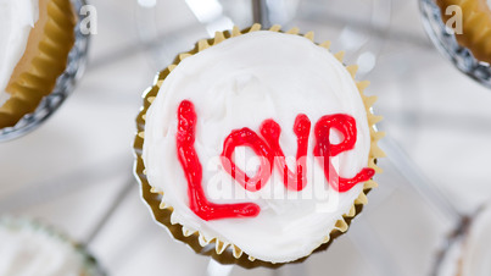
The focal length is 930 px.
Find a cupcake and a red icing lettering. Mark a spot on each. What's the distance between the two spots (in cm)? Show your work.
Cupcake: pixel (257, 147), depth ≈ 25.1 cm
Red icing lettering: pixel (267, 159), depth ≈ 25.0 cm
Difference across the image ≈ 0.4 cm
Depth difference = 25.1 - 25.0 = 0.1 cm
Straight-line distance = sqrt(difference across the image^2 + depth difference^2) = sqrt(0.4^2 + 0.1^2) = 0.4 cm
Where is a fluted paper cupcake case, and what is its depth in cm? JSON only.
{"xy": [217, 244], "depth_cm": 26.3}
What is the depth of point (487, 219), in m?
0.324
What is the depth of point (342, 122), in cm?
25.5
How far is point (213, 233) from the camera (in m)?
0.255
